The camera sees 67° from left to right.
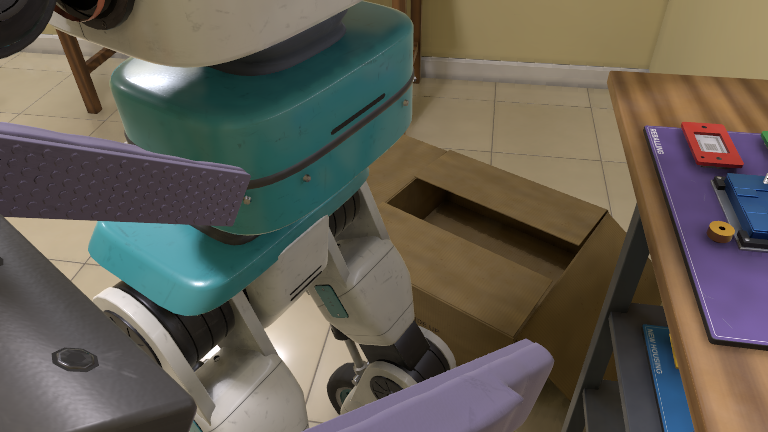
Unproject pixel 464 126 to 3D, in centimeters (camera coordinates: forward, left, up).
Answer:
(237.1, -32.7, 36.4)

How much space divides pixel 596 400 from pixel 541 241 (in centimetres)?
85.2

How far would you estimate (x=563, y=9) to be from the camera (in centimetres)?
242.2

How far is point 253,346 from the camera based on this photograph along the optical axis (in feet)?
2.392

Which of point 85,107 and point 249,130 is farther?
point 85,107

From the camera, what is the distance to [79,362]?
0.063 m

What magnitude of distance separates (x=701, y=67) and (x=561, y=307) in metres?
1.071

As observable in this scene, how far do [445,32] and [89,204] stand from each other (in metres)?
2.540

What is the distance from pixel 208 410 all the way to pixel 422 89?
2.142 metres

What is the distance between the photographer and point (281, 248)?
0.660 m

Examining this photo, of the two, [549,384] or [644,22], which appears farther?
[644,22]

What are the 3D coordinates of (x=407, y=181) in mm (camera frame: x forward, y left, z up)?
(1746, -70, 103)

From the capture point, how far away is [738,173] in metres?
0.725

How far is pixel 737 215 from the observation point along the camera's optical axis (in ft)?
2.141

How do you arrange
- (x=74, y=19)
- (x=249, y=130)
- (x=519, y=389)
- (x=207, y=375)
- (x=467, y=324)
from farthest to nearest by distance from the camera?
(x=467, y=324) > (x=207, y=375) > (x=249, y=130) > (x=74, y=19) > (x=519, y=389)

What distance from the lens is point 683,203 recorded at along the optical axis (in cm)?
68.2

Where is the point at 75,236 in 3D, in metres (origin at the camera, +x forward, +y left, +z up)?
(1.888, 0.999, -0.066)

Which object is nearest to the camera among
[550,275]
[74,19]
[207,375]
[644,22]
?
[74,19]

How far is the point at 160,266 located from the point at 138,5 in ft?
1.085

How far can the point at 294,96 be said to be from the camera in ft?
1.505

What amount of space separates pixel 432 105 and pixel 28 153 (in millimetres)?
2406

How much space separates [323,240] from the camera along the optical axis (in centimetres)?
73.6
